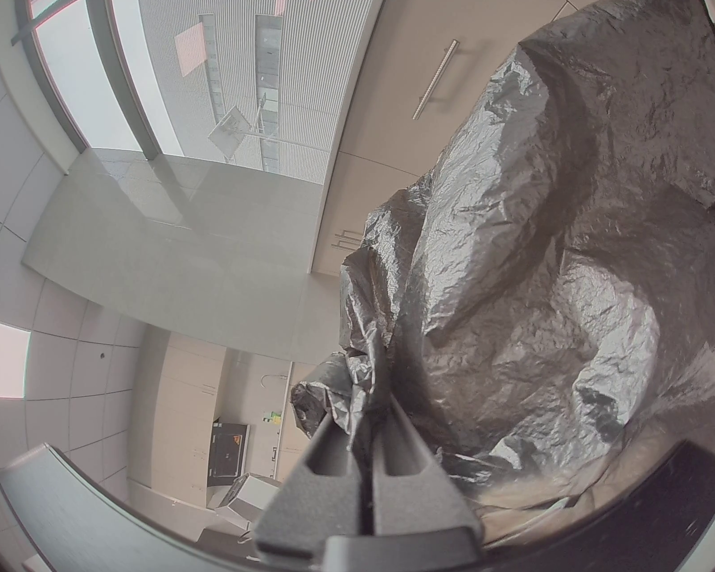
The distance between the camera and the surface at x=263, y=406 comes out to 2.359 m.
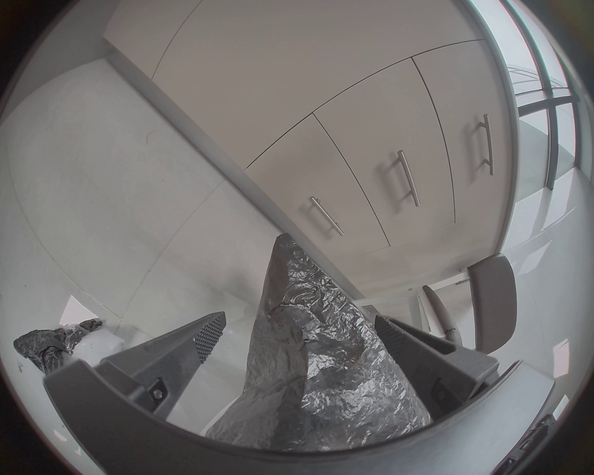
The distance between the camera and the surface at x=334, y=180 comes out to 0.366 m.
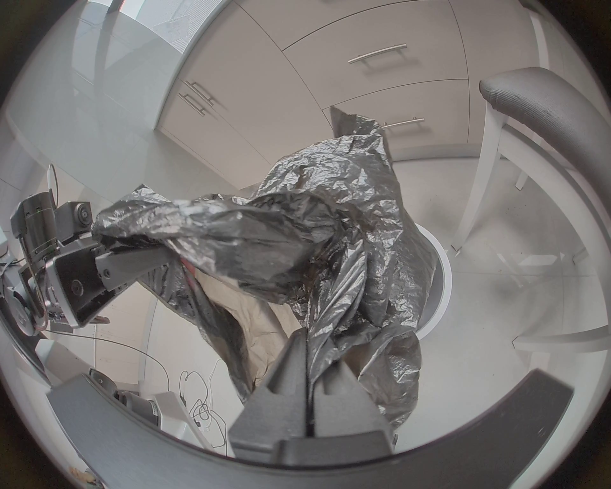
The distance between the camera and the surface at x=177, y=192 comes out to 0.752 m.
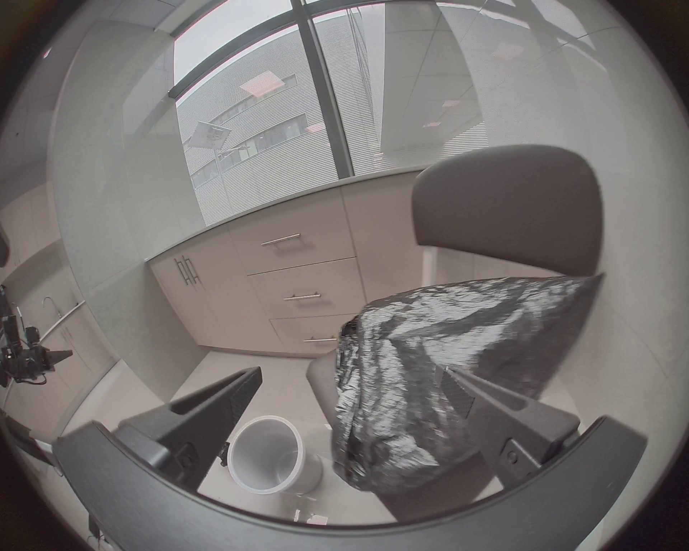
The distance between the camera and the surface at x=362, y=420 comes out to 0.200 m.
